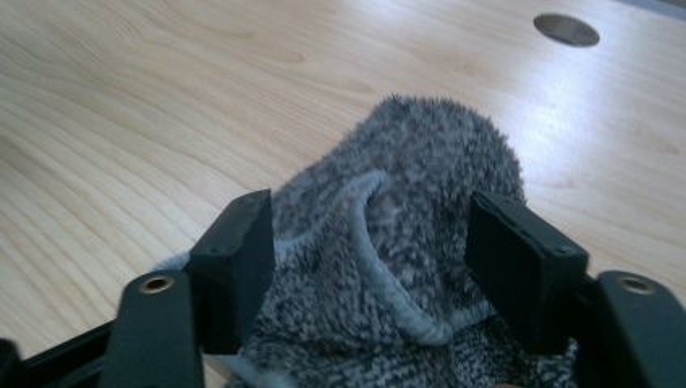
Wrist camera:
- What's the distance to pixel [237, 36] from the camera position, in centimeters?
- 23.2 cm
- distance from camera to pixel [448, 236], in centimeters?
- 11.1 cm
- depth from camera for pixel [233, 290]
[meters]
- 0.068 m
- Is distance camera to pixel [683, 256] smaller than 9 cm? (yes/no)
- no
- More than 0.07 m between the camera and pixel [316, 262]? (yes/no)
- yes
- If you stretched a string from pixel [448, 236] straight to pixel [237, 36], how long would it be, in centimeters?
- 19.8 cm
